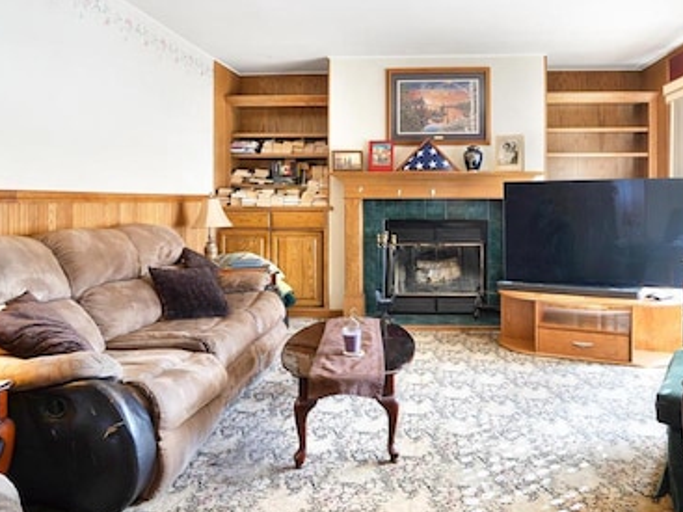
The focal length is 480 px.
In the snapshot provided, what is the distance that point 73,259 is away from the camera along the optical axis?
2.92 metres

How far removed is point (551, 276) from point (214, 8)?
3.44 metres

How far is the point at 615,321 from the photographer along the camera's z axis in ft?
11.7

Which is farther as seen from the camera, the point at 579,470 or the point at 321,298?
the point at 321,298

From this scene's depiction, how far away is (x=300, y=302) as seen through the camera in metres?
5.21

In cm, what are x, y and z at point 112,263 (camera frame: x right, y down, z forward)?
(-137, 3, 316)

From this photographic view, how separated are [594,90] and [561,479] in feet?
13.4

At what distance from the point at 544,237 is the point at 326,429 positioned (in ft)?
8.08

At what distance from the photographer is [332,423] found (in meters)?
2.77

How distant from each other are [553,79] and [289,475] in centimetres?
446

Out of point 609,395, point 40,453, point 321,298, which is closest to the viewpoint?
point 40,453

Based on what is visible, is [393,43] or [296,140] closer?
[393,43]

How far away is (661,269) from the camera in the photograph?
347 centimetres

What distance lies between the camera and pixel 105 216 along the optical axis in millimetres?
3638

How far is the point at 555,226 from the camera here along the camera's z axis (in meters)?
3.88

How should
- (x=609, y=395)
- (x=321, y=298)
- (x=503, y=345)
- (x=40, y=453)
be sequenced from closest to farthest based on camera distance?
(x=40, y=453), (x=609, y=395), (x=503, y=345), (x=321, y=298)

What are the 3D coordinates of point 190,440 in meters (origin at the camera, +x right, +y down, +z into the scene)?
(-0.66, 0.82, 2.37)

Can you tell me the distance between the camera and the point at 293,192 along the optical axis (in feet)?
17.0

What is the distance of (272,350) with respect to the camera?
3517 mm

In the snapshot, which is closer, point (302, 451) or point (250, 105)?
point (302, 451)

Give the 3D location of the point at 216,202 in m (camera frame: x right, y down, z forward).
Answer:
(-1.13, -0.53, 4.64)

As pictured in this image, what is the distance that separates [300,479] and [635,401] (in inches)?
82.0

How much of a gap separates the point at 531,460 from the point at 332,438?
3.30 feet
